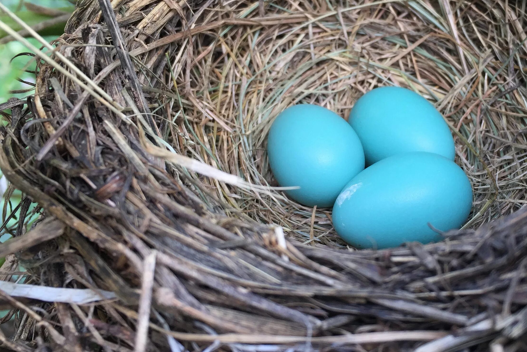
Question: What's the depth to the turquoise egg at <403, 201> (mm)?
Answer: 131 millimeters

Question: Estimate the physical length of the turquoise egg at <403, 201> from the picture. (in mm)
Answer: 28 millimeters

Question: How much jaw opening does the turquoise egg at <403, 201> require (mm)?
Answer: 17 millimeters

